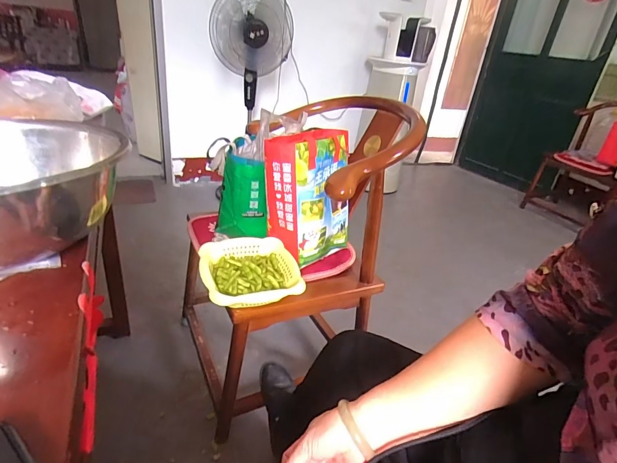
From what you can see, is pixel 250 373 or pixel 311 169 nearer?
pixel 311 169

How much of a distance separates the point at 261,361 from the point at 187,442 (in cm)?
33.8

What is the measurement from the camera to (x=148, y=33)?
217.1cm

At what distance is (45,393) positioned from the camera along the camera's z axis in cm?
23.9

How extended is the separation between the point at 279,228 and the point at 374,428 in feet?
1.945

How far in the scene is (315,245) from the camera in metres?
0.919

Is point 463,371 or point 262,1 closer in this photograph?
point 463,371

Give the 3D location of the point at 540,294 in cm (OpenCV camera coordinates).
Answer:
(21.2, 5.7, 33.2)

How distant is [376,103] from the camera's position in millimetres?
1046

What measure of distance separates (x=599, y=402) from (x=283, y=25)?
6.380 ft

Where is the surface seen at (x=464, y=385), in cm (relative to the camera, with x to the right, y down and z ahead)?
(15.5, 15.2, 36.0)

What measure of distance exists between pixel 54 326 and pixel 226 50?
1822 millimetres

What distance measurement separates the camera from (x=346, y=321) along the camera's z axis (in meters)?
1.229

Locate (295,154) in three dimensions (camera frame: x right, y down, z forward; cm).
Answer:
(-2.8, -16.6, 79.6)

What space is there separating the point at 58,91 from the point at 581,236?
2.461 feet

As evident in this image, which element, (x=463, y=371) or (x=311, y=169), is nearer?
(x=463, y=371)

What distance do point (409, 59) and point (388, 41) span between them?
23.0 cm

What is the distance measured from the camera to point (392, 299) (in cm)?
150.2

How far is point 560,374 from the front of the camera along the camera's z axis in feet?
1.124

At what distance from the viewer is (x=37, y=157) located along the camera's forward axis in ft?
1.561

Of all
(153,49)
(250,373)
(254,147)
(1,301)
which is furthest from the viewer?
(153,49)

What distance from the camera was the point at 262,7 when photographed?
1.745 metres

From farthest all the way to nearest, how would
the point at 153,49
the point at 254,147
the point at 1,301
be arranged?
the point at 153,49
the point at 254,147
the point at 1,301
